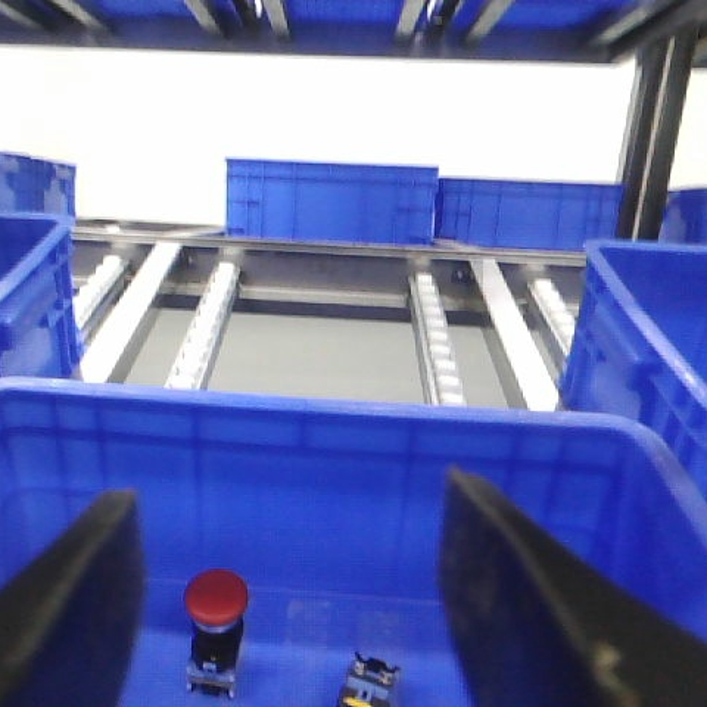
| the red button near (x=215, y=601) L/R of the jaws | Left |
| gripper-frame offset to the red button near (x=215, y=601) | 4.0 cm to the left, then 22.7 cm down, then 25.1 cm forward |
